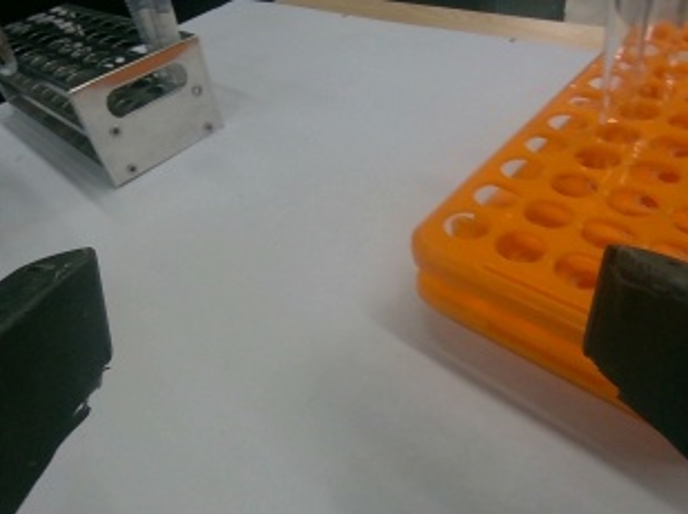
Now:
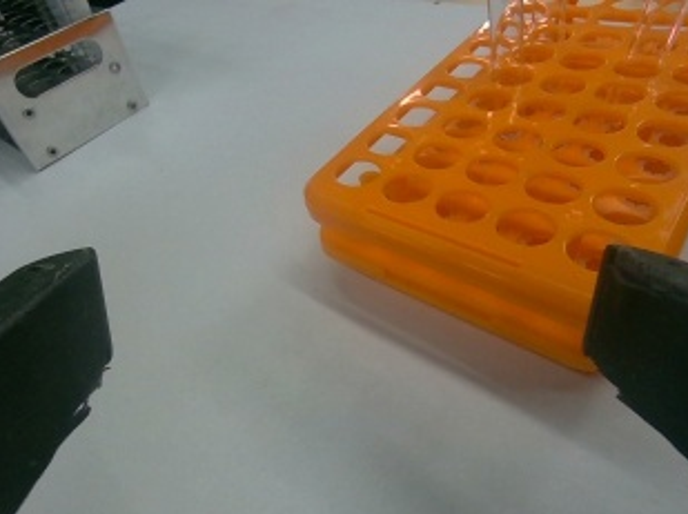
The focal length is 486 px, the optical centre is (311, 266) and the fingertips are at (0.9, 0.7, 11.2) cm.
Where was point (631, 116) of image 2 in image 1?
out of view
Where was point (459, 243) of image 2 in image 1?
[566, 302]
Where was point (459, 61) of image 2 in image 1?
[560, 112]
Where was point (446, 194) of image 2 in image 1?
[563, 256]
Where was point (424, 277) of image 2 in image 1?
[532, 335]
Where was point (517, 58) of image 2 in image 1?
[623, 114]
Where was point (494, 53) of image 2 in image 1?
[597, 106]
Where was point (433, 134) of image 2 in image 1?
[540, 190]
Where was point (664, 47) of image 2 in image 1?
out of view
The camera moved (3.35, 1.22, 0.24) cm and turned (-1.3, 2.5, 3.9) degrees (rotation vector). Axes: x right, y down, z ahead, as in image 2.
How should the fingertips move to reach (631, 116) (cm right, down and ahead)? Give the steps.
Same point in image 1: out of view, so can't triangulate
Depth ≈ 18.4 cm
Right of the camera ≈ 12.3 cm
Down from the camera ≈ -5.7 cm
From the fingertips = (right, down, depth) − fingertips = (12.3, -5.7, 18.4) − (0.9, 0.7, 11.2) = (11.4, -6.4, 7.2) cm
Would closing now pinch that exact spot? no
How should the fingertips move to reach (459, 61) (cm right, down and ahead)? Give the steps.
Same point in image 1: (560, 112)
Lens distortion: small
Corrected for the turn = (560, 112) rotated by (1.3, -2.5, -3.9) degrees = (524, 87)
Shift in x = 524 − 459 = 65 px
Pixels from centre = 524 − 311 = 213 px
Depth = (focal length × move right − pixels from centre × move ahead) ÷ shift = (486 × 3.35 − 213 × 0.24) ÷ 65 = (1628.1 − 51.12) ÷ 65 = 1576.98 ÷ 65 = 24.3 cm
Right of the camera ≈ 7.5 cm
Down from the camera ≈ -10.4 cm
From the fingertips = (right, down, depth) − fingertips = (7.5, -10.4, 24.3) − (0.9, 0.7, 11.2) = (6.6, -11.1, 13.1) cm
Would closing now pinch that exact spot? no
